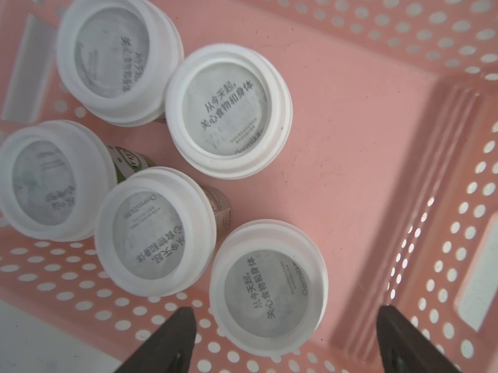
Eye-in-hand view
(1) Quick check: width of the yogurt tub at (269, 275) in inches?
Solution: The true width of the yogurt tub at (269, 275) is 2.6 inches.
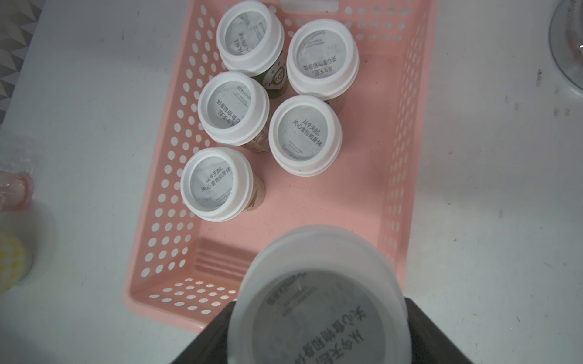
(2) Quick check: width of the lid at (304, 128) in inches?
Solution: The true width of the lid at (304, 128) is 2.8 inches.
